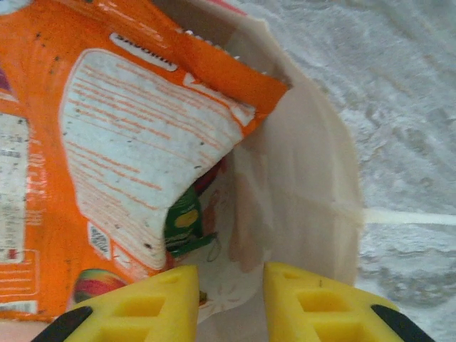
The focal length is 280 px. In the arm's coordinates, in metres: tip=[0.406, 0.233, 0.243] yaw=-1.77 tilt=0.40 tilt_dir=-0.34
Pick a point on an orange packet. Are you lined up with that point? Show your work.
Orange packet: at (115, 121)
Spot straight below the gripper: (218, 194)
Offset right in the picture ≈ -0.036 m
Offset up in the picture ≈ 0.052 m
Picture right, in the arm's axes = (cos(yaw), sin(yaw)) = (cos(-1.77), sin(-1.77)) = (-0.198, -0.980)
Picture up, in the arm's axes = (-sin(yaw), cos(yaw)) = (0.980, -0.198)
Move = offset right * picture right + offset up * picture up = -0.036 * (-0.198, -0.980) + 0.052 * (0.980, -0.198) = (0.058, 0.025) m
Target = tip + move = (0.406, 0.233) + (0.058, 0.025) = (0.464, 0.258) m
Distance to move = sqrt(0.058^2 + 0.025^2) = 0.063 m
Lined up (within 0.02 m)? 0.063 >= 0.02, so no
